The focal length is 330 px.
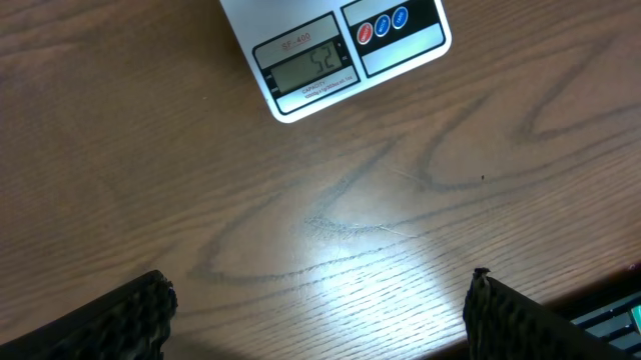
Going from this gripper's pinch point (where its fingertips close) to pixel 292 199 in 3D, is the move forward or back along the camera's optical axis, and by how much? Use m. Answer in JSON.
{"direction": "forward", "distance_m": 0.186}

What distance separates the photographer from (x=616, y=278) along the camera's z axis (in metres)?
0.293

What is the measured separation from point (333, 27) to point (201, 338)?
0.957 feet

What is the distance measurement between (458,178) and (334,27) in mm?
161

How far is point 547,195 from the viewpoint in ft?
0.927

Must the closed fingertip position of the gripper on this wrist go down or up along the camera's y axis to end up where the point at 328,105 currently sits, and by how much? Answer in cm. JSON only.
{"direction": "up", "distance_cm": 9.3}

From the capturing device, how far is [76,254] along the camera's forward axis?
0.286 m

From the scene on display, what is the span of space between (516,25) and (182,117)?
28.6 cm

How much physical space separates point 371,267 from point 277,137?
141 millimetres

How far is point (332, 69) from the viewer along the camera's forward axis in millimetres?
251

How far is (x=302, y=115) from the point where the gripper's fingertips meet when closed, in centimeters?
18.5

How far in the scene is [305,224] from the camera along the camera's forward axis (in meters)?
0.284

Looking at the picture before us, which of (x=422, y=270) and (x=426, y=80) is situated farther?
(x=422, y=270)

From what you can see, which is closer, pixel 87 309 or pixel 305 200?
pixel 87 309

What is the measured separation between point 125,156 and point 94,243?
0.084 m

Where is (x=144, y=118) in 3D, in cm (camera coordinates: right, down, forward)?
(-14.9, -5.2, 27.1)

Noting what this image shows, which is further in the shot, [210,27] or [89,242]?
[89,242]

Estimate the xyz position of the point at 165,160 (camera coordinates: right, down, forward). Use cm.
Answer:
(-13.4, -1.7, 27.6)

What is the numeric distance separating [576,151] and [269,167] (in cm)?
26.4

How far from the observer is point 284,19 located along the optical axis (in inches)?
9.45

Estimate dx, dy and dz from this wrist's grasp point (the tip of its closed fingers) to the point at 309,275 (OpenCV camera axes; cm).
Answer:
(-1.1, 5.1, 19.5)

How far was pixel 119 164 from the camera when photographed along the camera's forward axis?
276 mm

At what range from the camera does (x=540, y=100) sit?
272 millimetres

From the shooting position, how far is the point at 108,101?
26.9 centimetres

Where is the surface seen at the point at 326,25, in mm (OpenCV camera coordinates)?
(2, -116, 242)

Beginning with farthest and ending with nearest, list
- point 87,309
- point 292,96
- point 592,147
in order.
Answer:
point 592,147 > point 292,96 > point 87,309

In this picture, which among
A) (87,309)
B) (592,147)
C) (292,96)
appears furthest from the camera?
(592,147)
